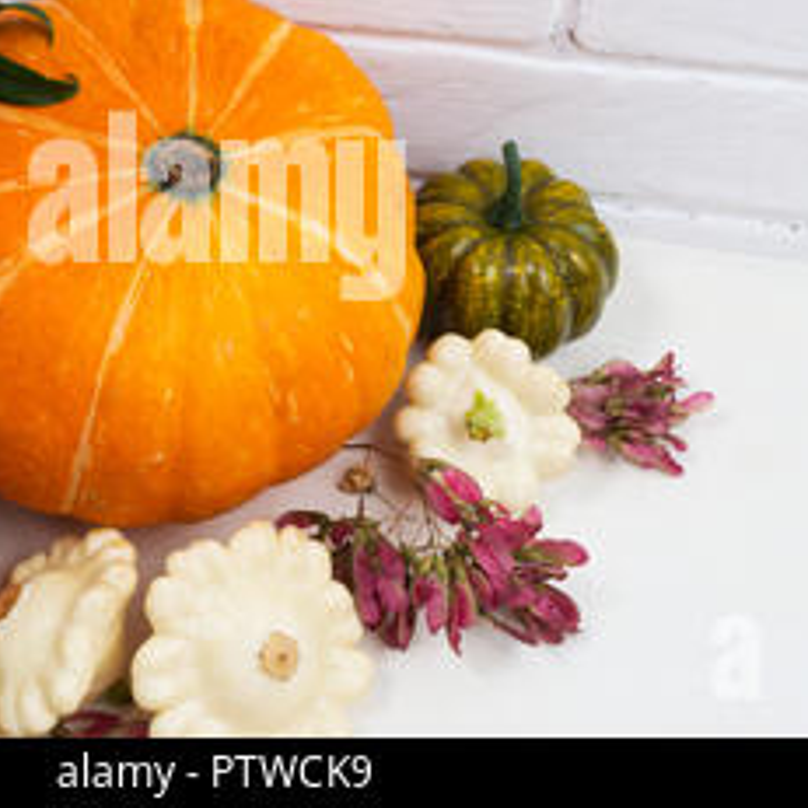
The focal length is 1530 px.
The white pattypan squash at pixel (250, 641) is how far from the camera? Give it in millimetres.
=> 505
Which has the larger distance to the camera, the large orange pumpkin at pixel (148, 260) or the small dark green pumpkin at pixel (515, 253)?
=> small dark green pumpkin
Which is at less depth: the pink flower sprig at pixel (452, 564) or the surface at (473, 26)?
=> pink flower sprig at pixel (452, 564)
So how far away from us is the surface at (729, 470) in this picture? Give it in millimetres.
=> 609
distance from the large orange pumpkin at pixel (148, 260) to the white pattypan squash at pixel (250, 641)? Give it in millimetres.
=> 132
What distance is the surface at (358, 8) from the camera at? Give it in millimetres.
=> 668
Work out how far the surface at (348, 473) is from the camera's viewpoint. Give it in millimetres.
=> 607
